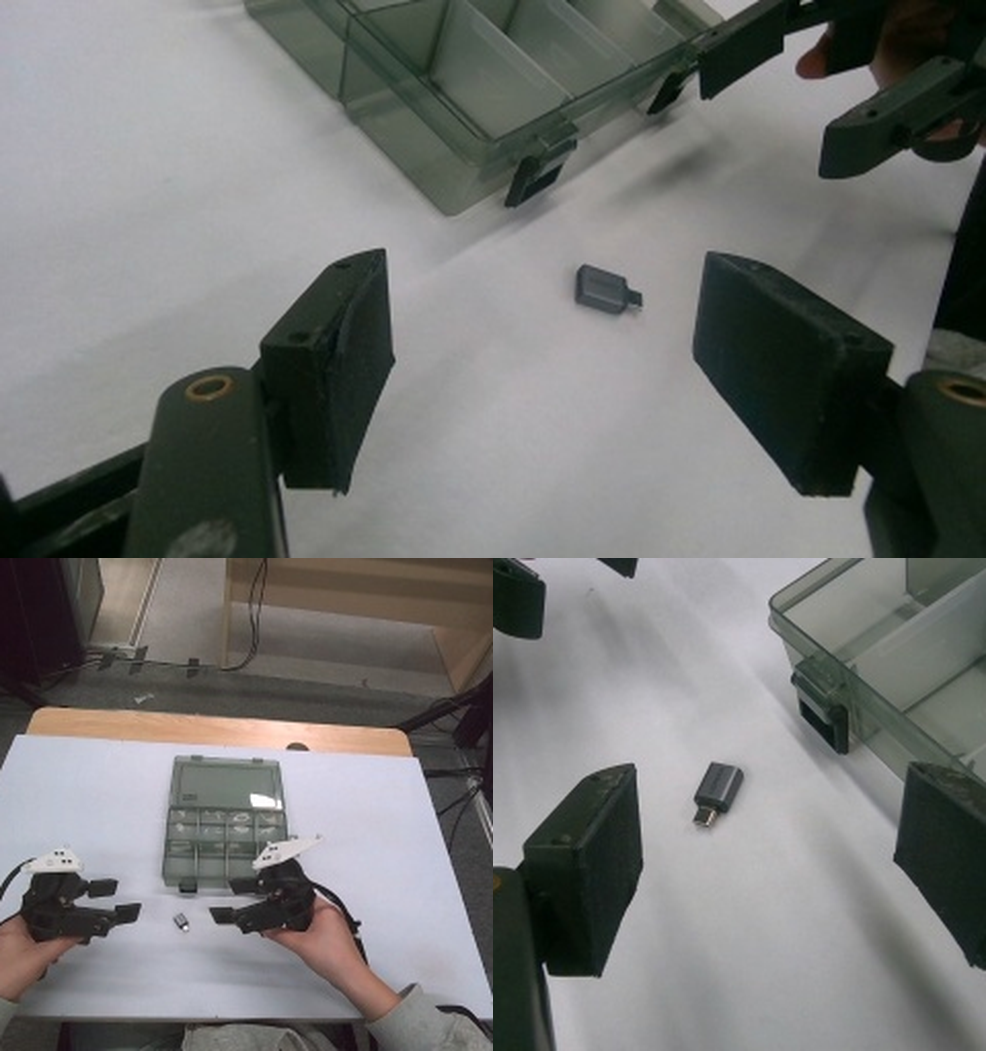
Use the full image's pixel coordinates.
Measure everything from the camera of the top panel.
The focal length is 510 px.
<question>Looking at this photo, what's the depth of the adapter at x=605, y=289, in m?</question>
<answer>About 0.19 m</answer>
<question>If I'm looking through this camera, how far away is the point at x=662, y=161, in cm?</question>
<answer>About 25 cm</answer>
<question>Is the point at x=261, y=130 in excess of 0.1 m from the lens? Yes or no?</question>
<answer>Yes</answer>
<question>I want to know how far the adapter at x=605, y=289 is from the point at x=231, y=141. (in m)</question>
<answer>About 0.14 m</answer>
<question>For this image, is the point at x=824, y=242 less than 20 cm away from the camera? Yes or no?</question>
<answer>No</answer>
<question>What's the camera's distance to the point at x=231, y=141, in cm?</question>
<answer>About 17 cm</answer>
